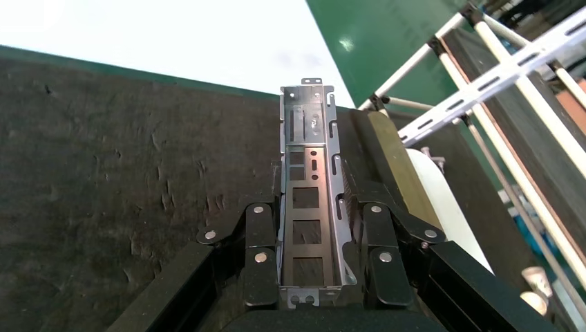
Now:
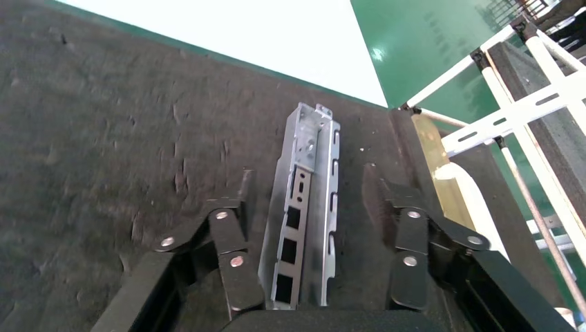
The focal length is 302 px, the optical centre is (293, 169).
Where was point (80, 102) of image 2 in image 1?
[70, 143]
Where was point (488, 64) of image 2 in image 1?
[444, 50]
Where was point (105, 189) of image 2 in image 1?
[103, 216]
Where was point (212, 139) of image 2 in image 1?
[190, 160]
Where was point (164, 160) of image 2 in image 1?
[150, 184]
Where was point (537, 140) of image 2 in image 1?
[493, 117]
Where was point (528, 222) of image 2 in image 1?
[500, 192]
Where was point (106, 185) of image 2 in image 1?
[103, 212]
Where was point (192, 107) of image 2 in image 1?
[169, 134]
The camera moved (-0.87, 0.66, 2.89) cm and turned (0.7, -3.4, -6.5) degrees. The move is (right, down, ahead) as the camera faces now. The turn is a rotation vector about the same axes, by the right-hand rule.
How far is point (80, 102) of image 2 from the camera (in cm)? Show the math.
Match in image 1: (70, 143)
Lens distortion: small
With the camera's turn undone = (70, 143) rotated by (-0.7, 3.4, 6.5) degrees = (101, 125)
Disparity in y = 125 − 102 = 23 px
Pixels from centre = 125 − 169 = -44 px
Depth = (focal length × move down − pixels from centre × move ahead) ÷ disparity = (302 × 0.66 − (-44) × 2.89) ÷ 23 = (199.32 − (-127.16)) ÷ 23 = 326.48 ÷ 23 = 14.2 cm
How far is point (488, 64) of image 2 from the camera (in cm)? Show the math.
Match in image 1: (444, 50)
Lens distortion: small
With the camera's turn undone = (444, 50) rotated by (-0.7, 3.4, 6.5) degrees = (479, 70)
Disparity in x = 479 − 488 = -9 px, too small to triangulate
Depth ≈ 85.2 cm
